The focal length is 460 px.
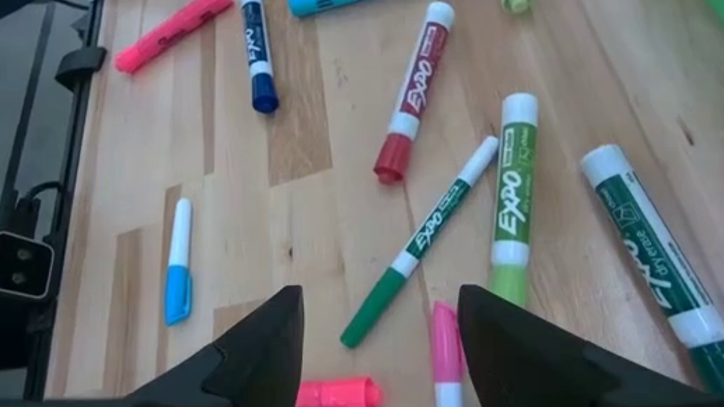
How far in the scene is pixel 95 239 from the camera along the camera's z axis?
13.08 inches

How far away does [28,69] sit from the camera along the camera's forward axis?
2.098m

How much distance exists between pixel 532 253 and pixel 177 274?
208mm

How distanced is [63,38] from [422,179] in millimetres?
2447

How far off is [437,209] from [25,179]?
2.073 m

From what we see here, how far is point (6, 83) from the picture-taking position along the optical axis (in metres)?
2.121

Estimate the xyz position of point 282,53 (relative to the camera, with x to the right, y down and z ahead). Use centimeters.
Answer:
(-6.0, -11.1, 34.0)

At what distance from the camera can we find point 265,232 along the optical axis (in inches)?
11.11

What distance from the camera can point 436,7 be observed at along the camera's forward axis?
28.5 cm

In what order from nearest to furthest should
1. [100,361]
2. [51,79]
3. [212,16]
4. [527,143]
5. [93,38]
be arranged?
[527,143] → [100,361] → [212,16] → [93,38] → [51,79]

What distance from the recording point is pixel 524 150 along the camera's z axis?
9.14 inches

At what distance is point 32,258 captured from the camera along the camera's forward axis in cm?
31.4

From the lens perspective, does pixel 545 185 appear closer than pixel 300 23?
Yes

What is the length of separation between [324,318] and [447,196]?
0.093 m

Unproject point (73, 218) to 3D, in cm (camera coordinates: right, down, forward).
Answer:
(-23.1, 1.2, 35.1)

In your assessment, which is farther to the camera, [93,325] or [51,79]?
[51,79]

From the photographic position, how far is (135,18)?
433 mm

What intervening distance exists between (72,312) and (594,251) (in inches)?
13.17

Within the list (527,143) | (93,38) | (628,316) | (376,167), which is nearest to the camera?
(628,316)

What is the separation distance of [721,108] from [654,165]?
0.132 ft

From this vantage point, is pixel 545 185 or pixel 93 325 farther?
pixel 93 325

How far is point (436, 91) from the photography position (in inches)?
11.06

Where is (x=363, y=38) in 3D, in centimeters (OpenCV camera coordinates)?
(0.0, -11.3, 31.8)
